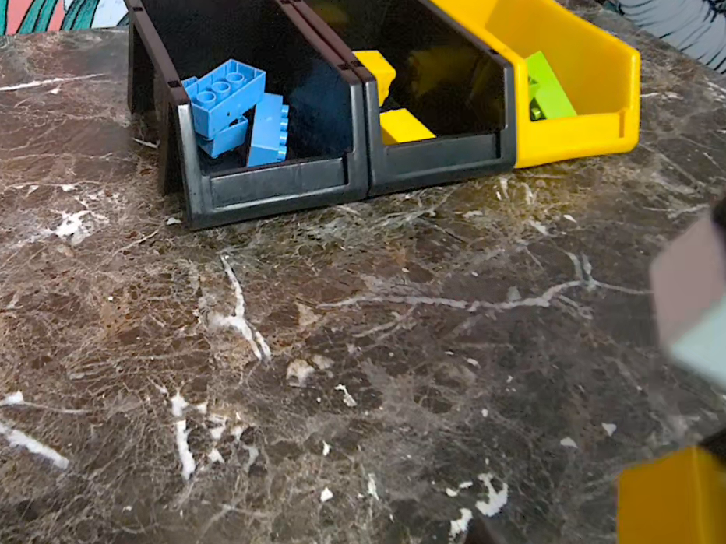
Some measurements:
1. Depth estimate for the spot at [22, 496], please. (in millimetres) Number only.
194
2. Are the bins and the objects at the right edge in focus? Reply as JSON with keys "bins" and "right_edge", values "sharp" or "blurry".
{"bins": "sharp", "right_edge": "blurry"}
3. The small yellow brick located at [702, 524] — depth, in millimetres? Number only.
204
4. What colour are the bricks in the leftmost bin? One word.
Blue
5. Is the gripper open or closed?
Can't tell; too little is visible
